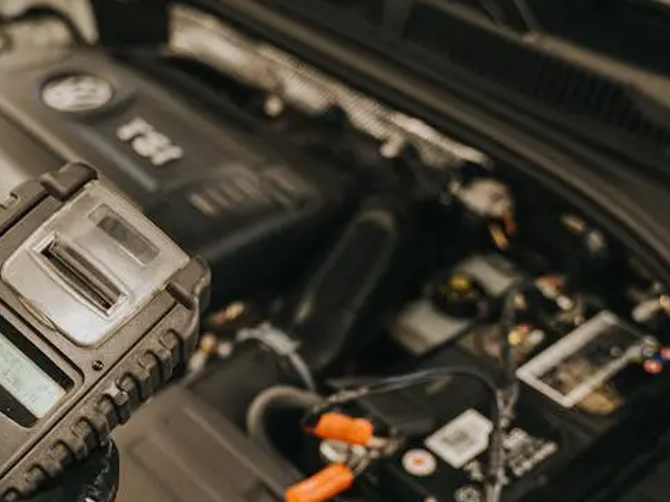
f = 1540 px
camera-to-diagnostic tool distance:
3 feet
